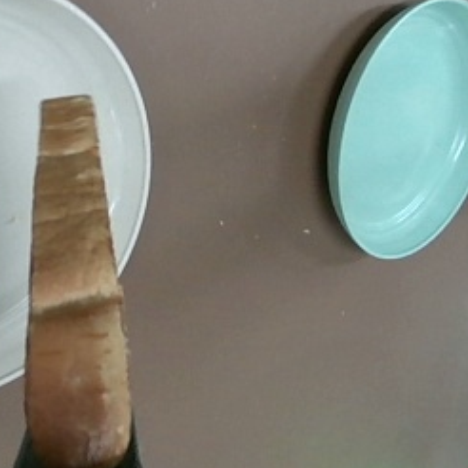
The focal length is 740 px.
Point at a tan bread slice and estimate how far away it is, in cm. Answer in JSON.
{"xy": [78, 402], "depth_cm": 12.5}
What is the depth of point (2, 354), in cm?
38.2
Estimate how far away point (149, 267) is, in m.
0.46
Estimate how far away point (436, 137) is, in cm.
61.1
